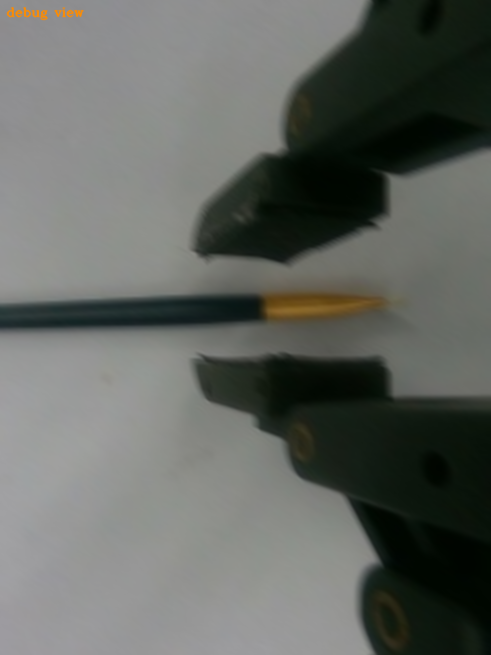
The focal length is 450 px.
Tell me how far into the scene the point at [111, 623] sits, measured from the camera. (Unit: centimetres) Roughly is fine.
12
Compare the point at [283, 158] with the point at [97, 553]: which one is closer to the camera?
point at [283, 158]
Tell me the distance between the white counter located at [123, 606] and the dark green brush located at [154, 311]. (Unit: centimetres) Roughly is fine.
8
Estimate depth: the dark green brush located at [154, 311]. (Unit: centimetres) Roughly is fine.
12
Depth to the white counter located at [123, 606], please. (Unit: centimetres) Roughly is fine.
12
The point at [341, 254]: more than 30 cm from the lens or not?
no
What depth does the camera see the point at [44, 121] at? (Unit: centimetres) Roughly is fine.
12
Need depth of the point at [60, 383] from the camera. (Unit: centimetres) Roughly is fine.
12
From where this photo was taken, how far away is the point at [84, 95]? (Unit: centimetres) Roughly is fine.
12
